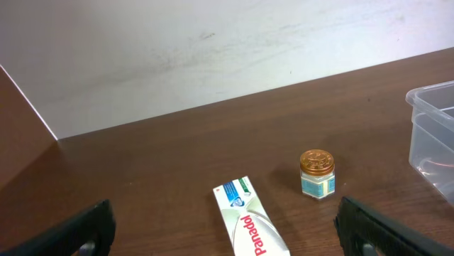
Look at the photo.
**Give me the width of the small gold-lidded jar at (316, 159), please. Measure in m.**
0.039 m

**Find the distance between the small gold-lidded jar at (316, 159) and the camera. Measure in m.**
0.277 m

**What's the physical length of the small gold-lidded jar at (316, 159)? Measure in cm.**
6.0 cm

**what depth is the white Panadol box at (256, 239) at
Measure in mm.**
234 mm

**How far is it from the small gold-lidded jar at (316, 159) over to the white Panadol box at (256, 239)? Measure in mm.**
116 mm

